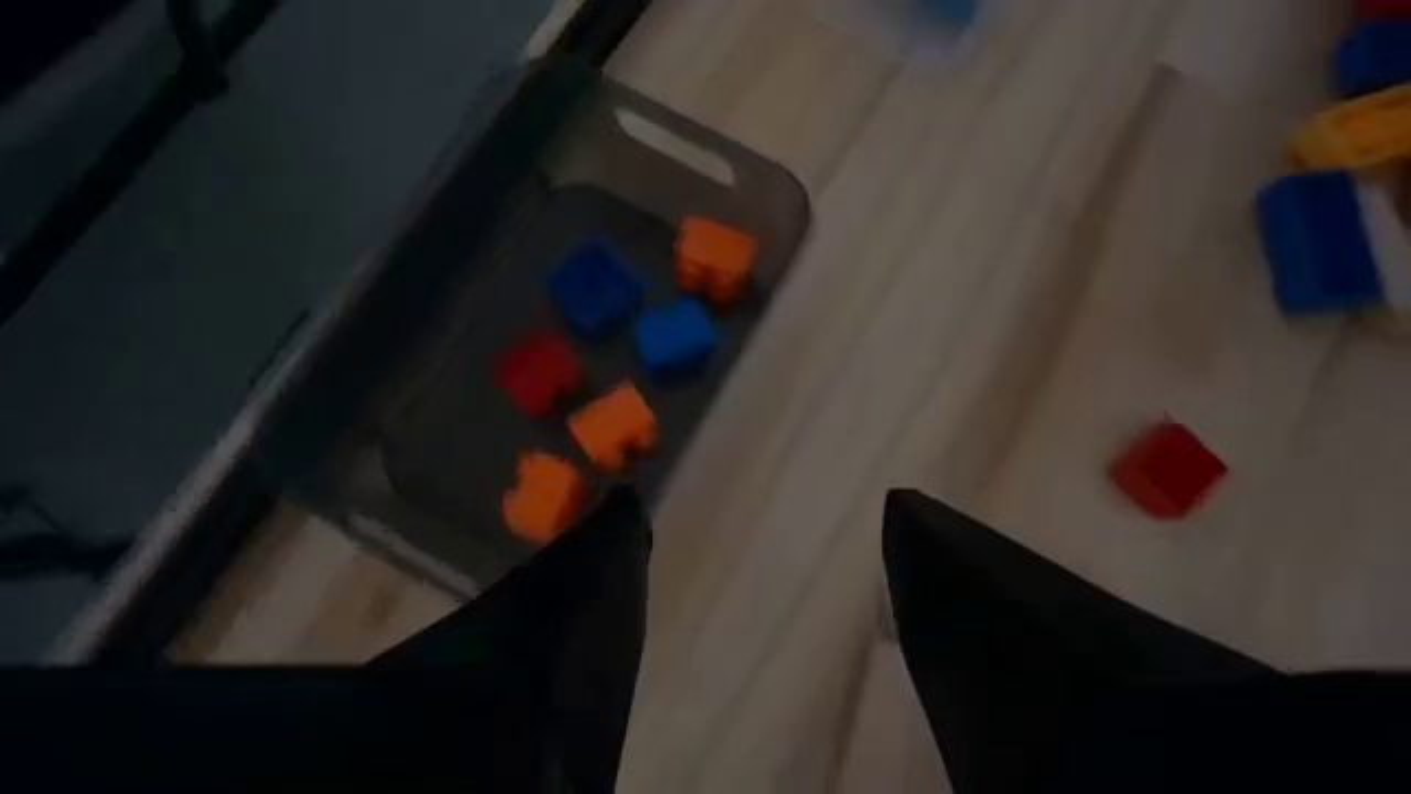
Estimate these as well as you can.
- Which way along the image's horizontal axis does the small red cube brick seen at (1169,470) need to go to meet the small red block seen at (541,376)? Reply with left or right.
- Left
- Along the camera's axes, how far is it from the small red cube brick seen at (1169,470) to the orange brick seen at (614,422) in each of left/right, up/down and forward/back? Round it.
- Left: 9 inches, up: 1 inch, back: 1 inch
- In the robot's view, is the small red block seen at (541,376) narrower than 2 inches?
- Yes
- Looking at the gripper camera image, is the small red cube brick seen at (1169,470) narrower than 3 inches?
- Yes
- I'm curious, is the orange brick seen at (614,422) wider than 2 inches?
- No
